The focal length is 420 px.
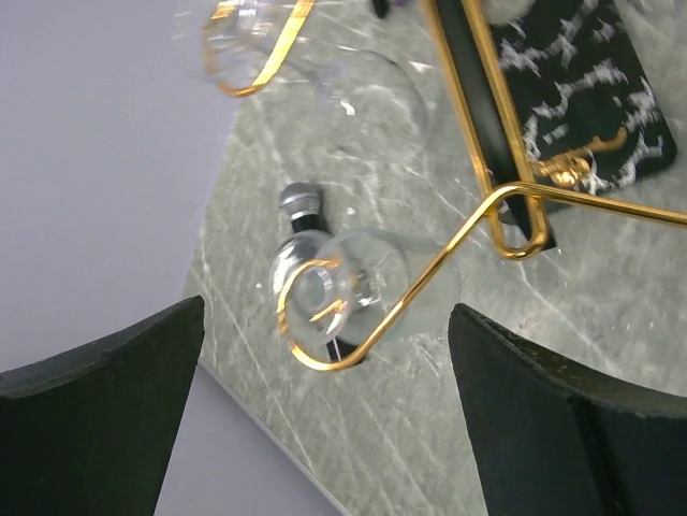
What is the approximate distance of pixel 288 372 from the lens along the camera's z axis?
0.57 m

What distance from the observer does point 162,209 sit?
2.102 ft

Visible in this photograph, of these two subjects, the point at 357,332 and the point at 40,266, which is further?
the point at 40,266

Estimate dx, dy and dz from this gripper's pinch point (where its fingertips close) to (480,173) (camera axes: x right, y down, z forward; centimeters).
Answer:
(6.0, -5.2, 1.4)

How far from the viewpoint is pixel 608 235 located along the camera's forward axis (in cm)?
34.9

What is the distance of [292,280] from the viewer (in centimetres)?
21.3

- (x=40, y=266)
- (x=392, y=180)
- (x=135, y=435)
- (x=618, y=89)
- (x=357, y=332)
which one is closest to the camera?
(x=135, y=435)

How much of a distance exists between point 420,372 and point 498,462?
359 millimetres

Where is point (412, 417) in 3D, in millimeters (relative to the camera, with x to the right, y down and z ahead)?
(77, 170, 455)

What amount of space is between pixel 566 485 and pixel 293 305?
15.9 cm

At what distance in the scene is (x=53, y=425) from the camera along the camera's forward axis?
7.3cm

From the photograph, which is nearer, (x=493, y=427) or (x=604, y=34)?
(x=493, y=427)

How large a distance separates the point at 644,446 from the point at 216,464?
597 mm

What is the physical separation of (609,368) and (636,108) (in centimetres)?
21.0

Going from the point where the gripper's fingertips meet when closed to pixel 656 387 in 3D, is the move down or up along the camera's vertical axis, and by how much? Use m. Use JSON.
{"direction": "down", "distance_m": 0.082}

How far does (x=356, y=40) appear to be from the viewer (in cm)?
50.9

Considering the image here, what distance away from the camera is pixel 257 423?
0.62 metres

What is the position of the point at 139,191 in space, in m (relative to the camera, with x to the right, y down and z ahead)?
(-0.293, -0.099, 0.604)

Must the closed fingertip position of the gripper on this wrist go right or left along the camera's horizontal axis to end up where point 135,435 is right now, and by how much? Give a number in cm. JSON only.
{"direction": "left", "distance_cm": 4.4}

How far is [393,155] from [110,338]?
412 millimetres

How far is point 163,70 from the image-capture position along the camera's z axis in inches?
21.81

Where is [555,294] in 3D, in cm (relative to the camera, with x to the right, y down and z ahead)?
(19.0, 3.0, 37.3)

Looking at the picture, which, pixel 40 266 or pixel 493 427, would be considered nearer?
pixel 493 427

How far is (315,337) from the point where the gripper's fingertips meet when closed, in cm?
6.5

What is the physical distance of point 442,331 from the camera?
437 millimetres

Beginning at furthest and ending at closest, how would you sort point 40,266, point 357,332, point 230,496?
1. point 40,266
2. point 230,496
3. point 357,332

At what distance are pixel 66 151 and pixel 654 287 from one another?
64.1 cm
